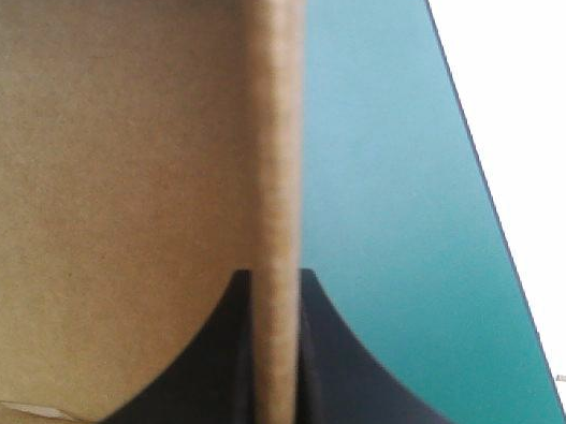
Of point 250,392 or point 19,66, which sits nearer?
point 250,392

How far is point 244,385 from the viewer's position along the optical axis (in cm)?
7.7

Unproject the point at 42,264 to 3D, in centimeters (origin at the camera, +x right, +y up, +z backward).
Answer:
(-8.5, -1.9, -18.9)

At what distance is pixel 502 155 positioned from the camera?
305mm

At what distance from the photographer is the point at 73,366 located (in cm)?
20.1

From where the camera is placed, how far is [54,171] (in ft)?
0.583

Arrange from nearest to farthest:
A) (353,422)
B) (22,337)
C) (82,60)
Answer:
(353,422), (82,60), (22,337)

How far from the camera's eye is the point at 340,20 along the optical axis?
10.12 inches

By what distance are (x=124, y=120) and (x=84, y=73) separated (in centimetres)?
1.9

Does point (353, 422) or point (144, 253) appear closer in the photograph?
point (353, 422)

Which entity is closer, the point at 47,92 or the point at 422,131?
the point at 47,92

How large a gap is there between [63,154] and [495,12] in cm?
24.6

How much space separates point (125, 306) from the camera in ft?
0.624

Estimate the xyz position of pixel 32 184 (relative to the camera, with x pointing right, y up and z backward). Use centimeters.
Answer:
(-8.5, 1.0, -18.0)

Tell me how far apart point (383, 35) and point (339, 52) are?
0.078 feet

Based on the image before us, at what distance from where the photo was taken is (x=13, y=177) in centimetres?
18.0

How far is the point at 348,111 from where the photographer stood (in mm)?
261

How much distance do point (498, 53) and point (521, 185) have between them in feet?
0.249

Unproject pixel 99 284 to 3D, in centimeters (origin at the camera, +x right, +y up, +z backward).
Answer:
(-6.5, -2.6, -18.9)

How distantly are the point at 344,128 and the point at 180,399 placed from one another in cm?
20.5

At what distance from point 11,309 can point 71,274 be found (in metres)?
0.029

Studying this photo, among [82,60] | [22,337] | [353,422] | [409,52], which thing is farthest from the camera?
[409,52]

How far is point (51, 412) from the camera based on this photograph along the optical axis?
8.28 inches
